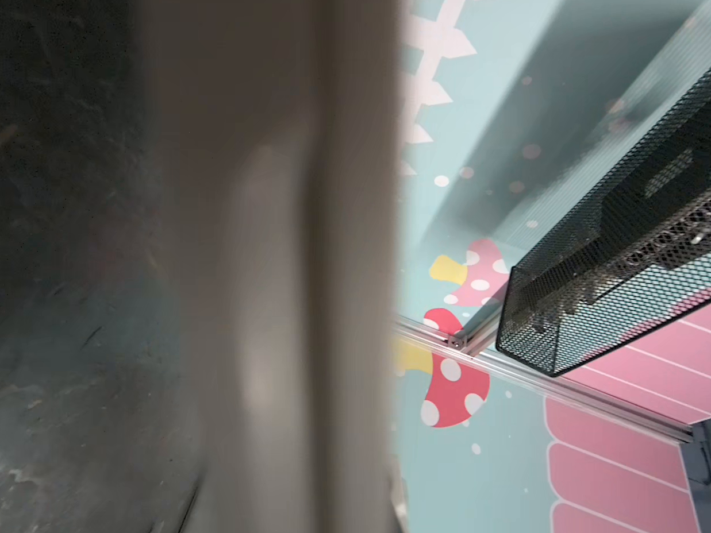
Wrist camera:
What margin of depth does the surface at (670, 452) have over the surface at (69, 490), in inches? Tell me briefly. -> Around 30.9 in, I think.
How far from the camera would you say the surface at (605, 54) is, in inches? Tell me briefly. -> 16.5 in from the camera.
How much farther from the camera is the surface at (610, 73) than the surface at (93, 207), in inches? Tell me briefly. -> 13.0 in more distance.
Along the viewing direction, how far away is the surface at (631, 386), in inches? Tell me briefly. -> Roughly 35.7 in.
